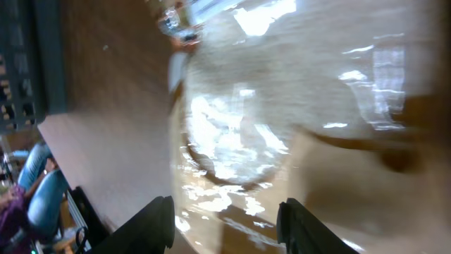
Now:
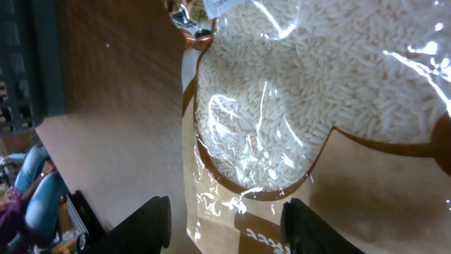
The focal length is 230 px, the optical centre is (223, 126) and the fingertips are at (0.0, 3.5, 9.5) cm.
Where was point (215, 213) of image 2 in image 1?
[198, 203]
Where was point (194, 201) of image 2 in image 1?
[181, 194]
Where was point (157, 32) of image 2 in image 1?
[148, 34]
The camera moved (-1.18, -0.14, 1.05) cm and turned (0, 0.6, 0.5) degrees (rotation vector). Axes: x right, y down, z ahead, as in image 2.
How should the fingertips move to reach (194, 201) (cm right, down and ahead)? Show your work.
Match in image 1: (181, 194)
Lens distortion: small
With the camera's turn undone = (181, 194) rotated by (0, -0.6, -0.5) degrees = (179, 195)
Disparity in x = 179 − 194 = -15 px
Pixels from centre = 179 − 223 = -44 px
Depth = (focal length × move right − pixels from centre × move ahead) ÷ disparity = (230 × (-1.18) − (-44) × 1.05) ÷ (-15) = (-271.4 − (-46.2)) ÷ (-15) = -225.2 ÷ (-15) = 15.0 cm
Right of the camera = (x − centre x) × depth ÷ focal length = (194 − 223) × 15.0 ÷ 230 = -1.9 cm
Down from the camera = (y − centre y) × depth ÷ focal length = (201 − 126) × 15.0 ÷ 230 = 4.9 cm
From the fingertips = (right, down, depth) − fingertips = (-1.9, 4.9, 15.0) − (0.0, 3.5, 9.5) = (-1.9, 1.4, 5.5) cm
Would closing now pinch that exact spot? no
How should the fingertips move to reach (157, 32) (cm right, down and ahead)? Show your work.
Match in image 1: (148, 34)
Lens distortion: small, but there's too little parallax to triangulate reliably
Depth ≈ 17.5 cm
Right of the camera = (x − centre x) × depth ÷ focal length = (157 − 223) × 17.5 ÷ 230 = -5.0 cm
Down from the camera = (y − centre y) × depth ÷ focal length = (32 − 126) × 17.5 ÷ 230 = -7.2 cm
From the fingertips = (right, down, depth) − fingertips = (-5.0, -7.2, 17.5) − (0.0, 3.5, 9.5) = (-5.0, -10.7, 8.0) cm
Would closing now pinch that exact spot? no
